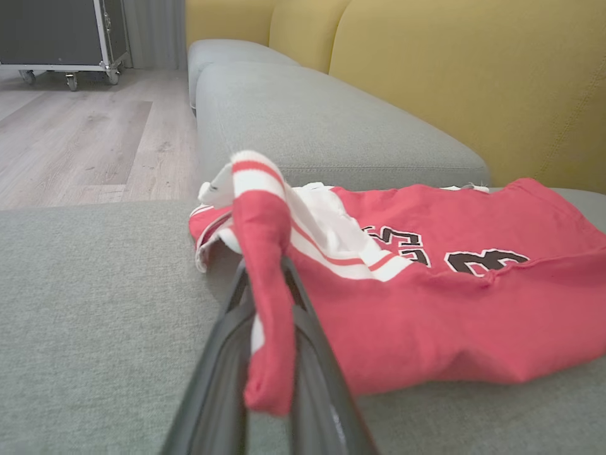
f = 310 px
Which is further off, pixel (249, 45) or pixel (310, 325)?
Pixel (249, 45)
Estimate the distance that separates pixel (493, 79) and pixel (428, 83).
20 centimeters
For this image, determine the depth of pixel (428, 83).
89 centimeters
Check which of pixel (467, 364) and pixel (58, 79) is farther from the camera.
Pixel (58, 79)
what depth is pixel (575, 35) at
58 centimeters
